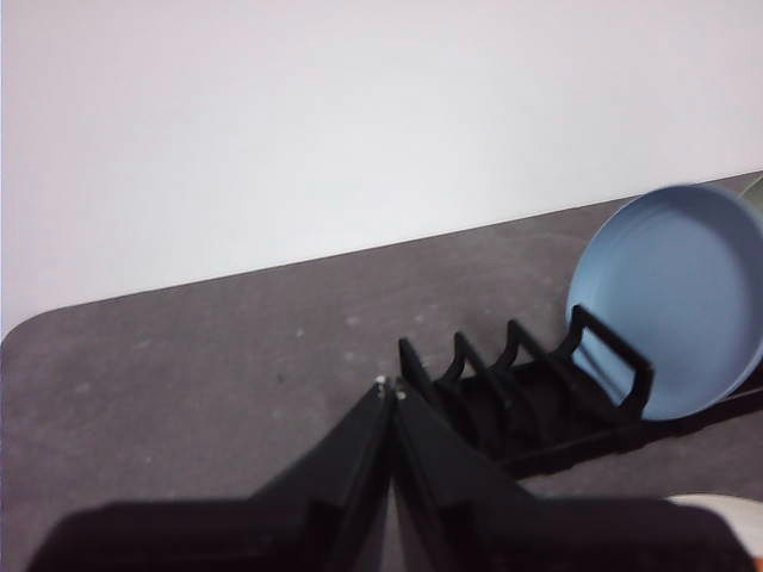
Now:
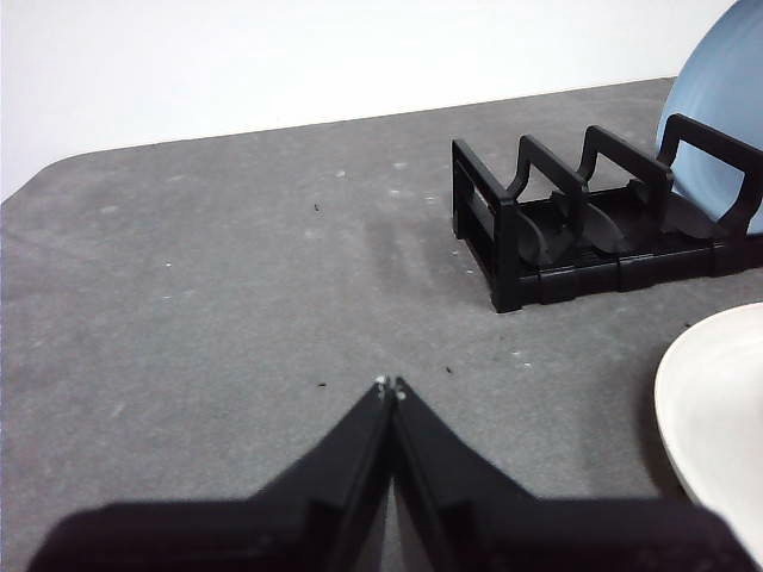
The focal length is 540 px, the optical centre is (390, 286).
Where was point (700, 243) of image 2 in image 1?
[604, 427]
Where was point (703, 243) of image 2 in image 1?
[607, 427]
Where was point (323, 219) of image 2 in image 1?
[287, 394]
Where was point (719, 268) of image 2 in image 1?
[623, 446]
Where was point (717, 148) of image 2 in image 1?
[612, 342]
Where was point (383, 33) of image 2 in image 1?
[329, 188]
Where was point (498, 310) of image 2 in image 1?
hidden
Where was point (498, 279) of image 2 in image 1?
hidden
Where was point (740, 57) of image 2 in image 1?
[627, 252]
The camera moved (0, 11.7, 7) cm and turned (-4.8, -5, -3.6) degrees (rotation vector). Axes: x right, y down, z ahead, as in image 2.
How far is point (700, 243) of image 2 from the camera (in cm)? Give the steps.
Same point in image 1: (604, 427)
Lens distortion: small
Without the rotation = (604, 427) rotated by (4.8, 5, 3.6) degrees = (648, 399)
Parallax in y = 399 - 243 = 156 px
Pixels from centre = 399 - 286 = 113 px
Depth = (focal length * move down - pixels from centre * move ahead) / parallax = (540 * 11.7 - 113 * 7) / 156 = (6318 - 791) / 156 = 5527 / 156 = 35.4 cm
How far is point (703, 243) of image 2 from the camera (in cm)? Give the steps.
Same point in image 1: (607, 427)
Lens distortion: small
Without the rotation = (607, 427) rotated by (4.8, 5, 3.6) degrees = (651, 399)
Parallax in y = 399 - 243 = 156 px
Pixels from centre = 399 - 286 = 113 px
Depth = (focal length * move down - pixels from centre * move ahead) / parallax = (540 * 11.7 - 113 * 7) / 156 = (6318 - 791) / 156 = 5527 / 156 = 35.4 cm
